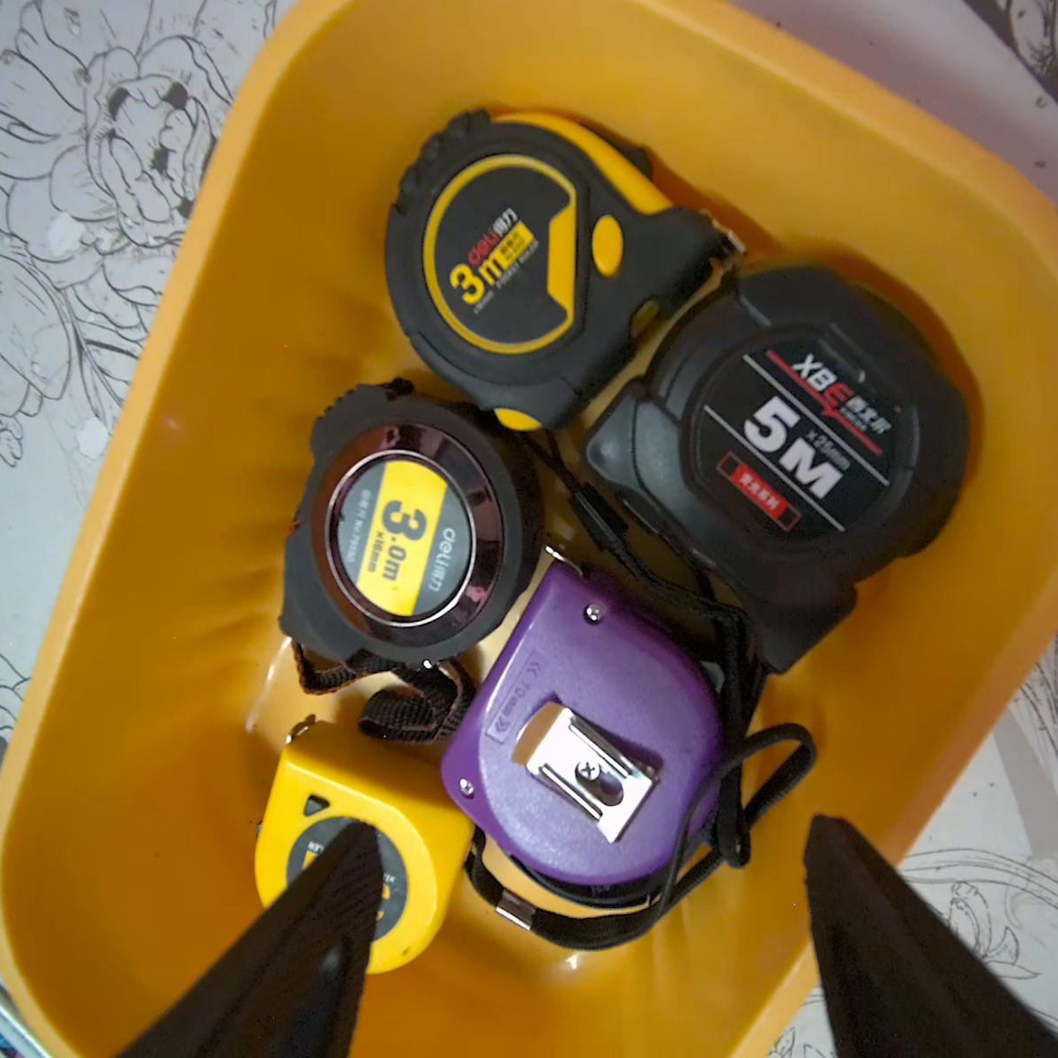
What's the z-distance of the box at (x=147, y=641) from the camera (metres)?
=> 0.144 m
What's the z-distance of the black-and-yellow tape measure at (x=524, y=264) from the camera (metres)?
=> 0.128 m
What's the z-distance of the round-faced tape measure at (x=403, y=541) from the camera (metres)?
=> 0.137 m
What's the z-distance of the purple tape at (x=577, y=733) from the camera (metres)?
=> 0.142 m
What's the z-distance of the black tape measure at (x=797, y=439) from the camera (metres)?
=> 0.121 m
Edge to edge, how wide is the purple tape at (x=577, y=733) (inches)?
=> 2.2 in
